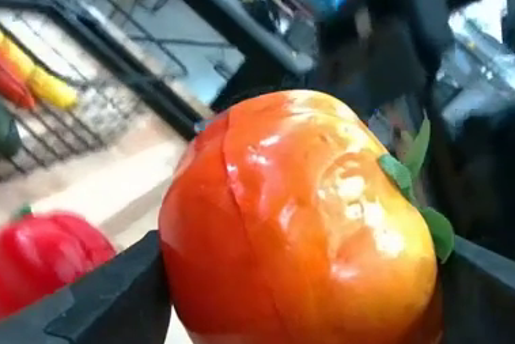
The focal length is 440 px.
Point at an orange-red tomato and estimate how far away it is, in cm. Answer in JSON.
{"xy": [296, 238], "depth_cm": 8.0}
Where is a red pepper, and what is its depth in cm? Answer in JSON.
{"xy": [49, 248], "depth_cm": 25.2}
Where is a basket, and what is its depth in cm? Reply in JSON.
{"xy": [59, 14], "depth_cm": 65.5}
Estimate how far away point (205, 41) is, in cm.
420.0
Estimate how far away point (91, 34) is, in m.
0.67
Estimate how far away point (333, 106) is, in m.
0.10
